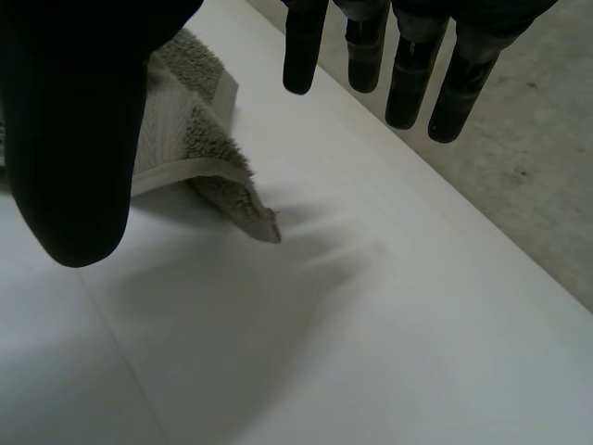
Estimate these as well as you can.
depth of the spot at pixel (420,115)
Along the camera's viewing axis, the spot at pixel (420,115) is 581 mm out.
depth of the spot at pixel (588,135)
Along the camera's viewing axis, the spot at pixel (588,135) is 459 mm out.
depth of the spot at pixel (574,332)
Along the camera's viewing axis, the spot at pixel (574,332) is 385 mm out.
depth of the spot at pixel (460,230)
Along the camera's viewing axis, the spot at pixel (460,230) is 418 mm out.
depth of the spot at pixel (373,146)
Along the camera's viewing axis, the spot at pixel (373,146) is 468 mm out.
